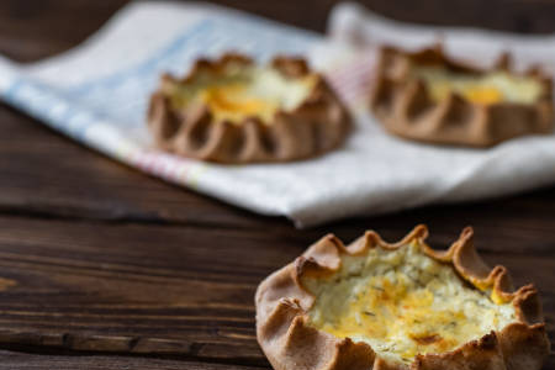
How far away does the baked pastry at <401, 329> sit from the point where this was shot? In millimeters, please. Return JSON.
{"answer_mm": 422}

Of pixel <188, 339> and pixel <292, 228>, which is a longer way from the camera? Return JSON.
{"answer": "pixel <292, 228>"}

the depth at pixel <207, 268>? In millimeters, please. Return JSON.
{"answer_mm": 484}

